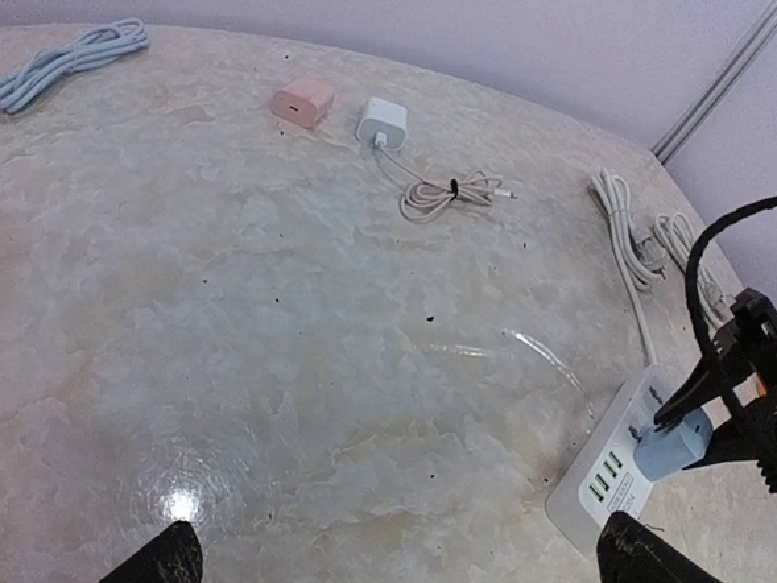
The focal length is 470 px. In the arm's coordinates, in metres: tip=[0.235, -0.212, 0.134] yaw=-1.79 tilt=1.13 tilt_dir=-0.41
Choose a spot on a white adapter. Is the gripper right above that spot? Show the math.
White adapter: at (384, 118)
Going straight down, the gripper lands at: (295, 581)
Gap right in the image ≈ 0.033 m
Gap up in the image ≈ 0.355 m
Image right, in the arm's axes = (cos(yaw), sin(yaw)) = (cos(-1.79), sin(-1.79)) = (-0.217, -0.976)
Image up, in the arm's axes = (-sin(yaw), cos(yaw)) = (0.976, -0.217)
Move = gap right · image right + gap up · image up = 0.033 · (-0.217, -0.976) + 0.355 · (0.976, -0.217) = (0.339, -0.109) m
Goal = tip + move = (0.235, -0.212) + (0.339, -0.109) = (0.574, -0.321) m
Length of the move = √(0.339² + (-0.109)²) = 0.356 m
Lined up (within 0.02 m)? 0.356 ≥ 0.02, so no
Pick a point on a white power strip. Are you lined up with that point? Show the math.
White power strip: at (604, 482)
Going straight down, the gripper lands at: (295, 581)
Gap right in the image ≈ 0.176 m
Gap up in the image ≈ 0.052 m
Image right, in the arm's axes = (cos(yaw), sin(yaw)) = (cos(-1.79), sin(-1.79)) = (-0.217, -0.976)
Image up, in the arm's axes = (-sin(yaw), cos(yaw)) = (0.976, -0.217)
Move = gap right · image right + gap up · image up = 0.176 · (-0.217, -0.976) + 0.052 · (0.976, -0.217) = (0.013, -0.183) m
Goal = tip + move = (0.235, -0.212) + (0.013, -0.183) = (0.248, -0.395) m
Length of the move = √(0.013² + (-0.183)²) = 0.183 m
Lined up (within 0.02 m)? 0.183 ≥ 0.02, so no
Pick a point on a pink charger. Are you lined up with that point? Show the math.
Pink charger: at (305, 99)
Going straight down, the gripper lands at: (295, 581)
Gap right in the image ≈ -0.039 m (measured in the arm's xy plane; from this camera angle, the point appears right of the landing spot)
Gap up in the image ≈ 0.348 m
Image right, in the arm's axes = (cos(yaw), sin(yaw)) = (cos(-1.79), sin(-1.79)) = (-0.217, -0.976)
Image up, in the arm's axes = (-sin(yaw), cos(yaw)) = (0.976, -0.217)
Move = gap right · image right + gap up · image up = -0.039 · (-0.217, -0.976) + 0.348 · (0.976, -0.217) = (0.348, -0.037) m
Goal = tip + move = (0.235, -0.212) + (0.348, -0.037) = (0.583, -0.249) m
Length of the move = √(0.348² + (-0.037)²) = 0.350 m
Lined up (within 0.02 m)? 0.350 ≥ 0.02, so no
